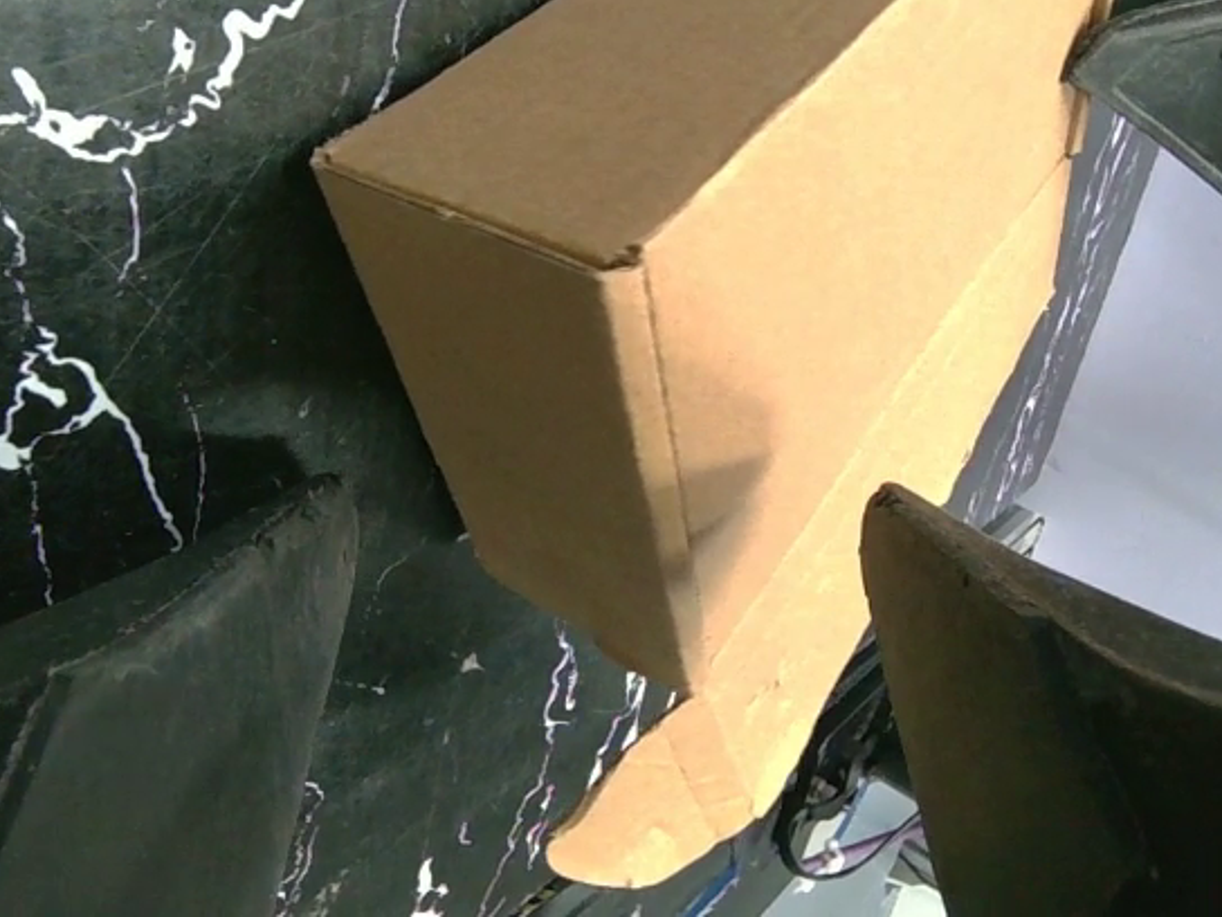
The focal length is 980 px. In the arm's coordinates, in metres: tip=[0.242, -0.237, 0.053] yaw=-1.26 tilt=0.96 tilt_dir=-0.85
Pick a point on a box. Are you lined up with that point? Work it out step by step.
Box: at (699, 214)
Spot straight below the gripper: (604, 502)
Gap right in the picture ≈ -0.004 m
Gap up in the picture ≈ 0.052 m
Picture right, in the arm's axes = (cos(yaw), sin(yaw)) = (cos(-1.26), sin(-1.26)) = (0.306, -0.952)
Picture up, in the arm's axes = (-sin(yaw), cos(yaw)) = (0.952, 0.306)
Move = gap right · picture right + gap up · picture up = -0.004 · (0.306, -0.952) + 0.052 · (0.952, 0.306) = (0.048, 0.020) m
New position = tip + move = (0.242, -0.237) + (0.048, 0.020) = (0.290, -0.217) m
Distance to move = √(0.048² + 0.020²) = 0.052 m
Lined up (within 0.02 m)? 0.052 ≥ 0.02, so no
